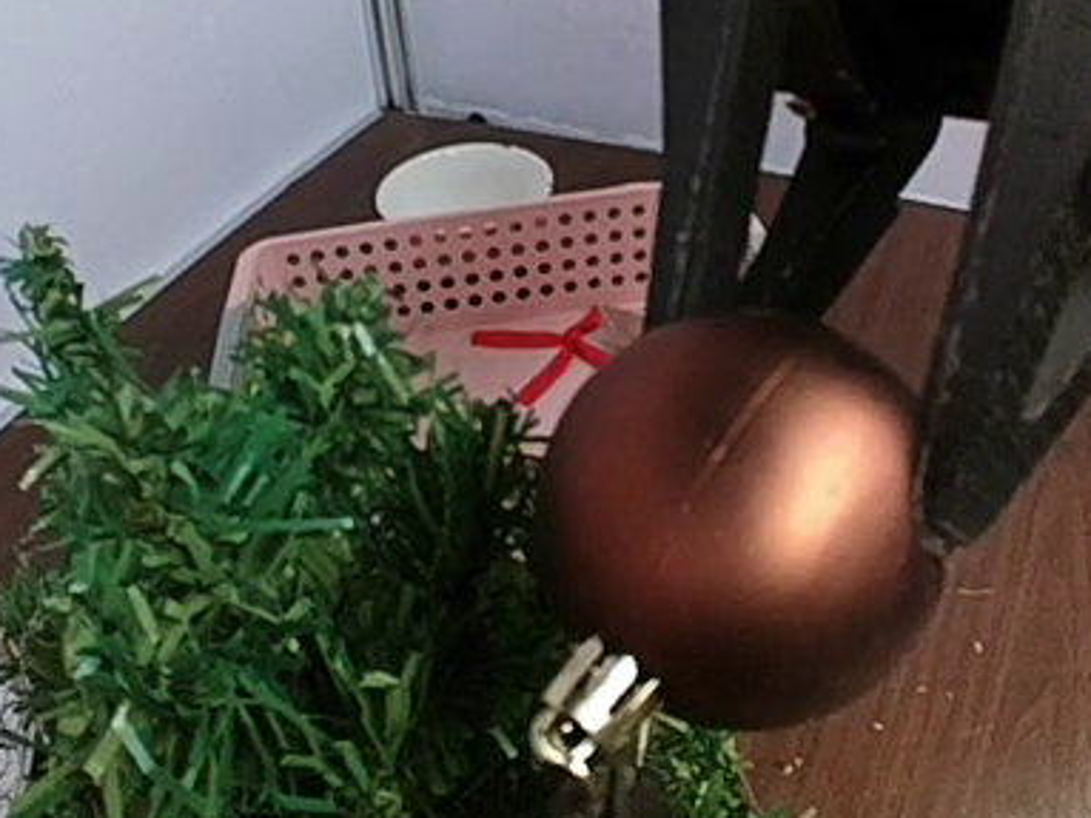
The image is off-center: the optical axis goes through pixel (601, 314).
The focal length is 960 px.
x, y, z in inches of the ball relative to the camera (x right, y down, z forward)?
(0.5, 0.6, 3.6)
